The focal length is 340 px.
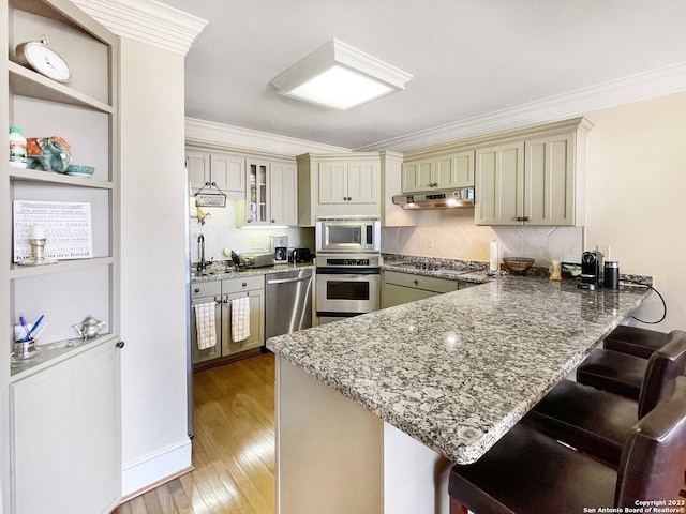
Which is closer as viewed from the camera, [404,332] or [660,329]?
[404,332]

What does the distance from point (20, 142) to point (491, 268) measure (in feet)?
11.2

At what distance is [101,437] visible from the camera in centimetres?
151

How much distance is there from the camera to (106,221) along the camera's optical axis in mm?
1576

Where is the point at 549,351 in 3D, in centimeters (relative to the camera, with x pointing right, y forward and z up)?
(69, 113, -32)

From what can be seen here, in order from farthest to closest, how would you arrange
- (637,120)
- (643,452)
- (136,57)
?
(637,120) → (136,57) → (643,452)

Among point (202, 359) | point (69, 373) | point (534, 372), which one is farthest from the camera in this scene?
point (202, 359)

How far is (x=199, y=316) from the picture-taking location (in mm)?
3068

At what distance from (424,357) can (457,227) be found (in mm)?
2994

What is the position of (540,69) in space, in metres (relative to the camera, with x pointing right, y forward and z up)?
(1.40, 2.38, 1.34)

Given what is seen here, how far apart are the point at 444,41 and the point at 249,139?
2562 millimetres

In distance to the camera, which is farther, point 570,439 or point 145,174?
point 145,174

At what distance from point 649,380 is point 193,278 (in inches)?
123

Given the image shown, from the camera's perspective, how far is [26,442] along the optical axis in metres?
1.19

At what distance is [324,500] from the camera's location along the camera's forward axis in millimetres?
1021

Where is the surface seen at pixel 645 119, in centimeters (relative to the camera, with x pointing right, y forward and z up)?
(229, 254, 104)

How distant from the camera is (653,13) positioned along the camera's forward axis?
1.75m

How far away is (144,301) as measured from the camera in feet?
5.64

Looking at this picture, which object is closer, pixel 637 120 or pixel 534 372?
pixel 534 372

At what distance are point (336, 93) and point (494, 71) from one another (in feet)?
3.79

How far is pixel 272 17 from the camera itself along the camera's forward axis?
70.9 inches

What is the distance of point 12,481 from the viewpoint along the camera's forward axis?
1.15 m

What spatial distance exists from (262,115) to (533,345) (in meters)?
3.17
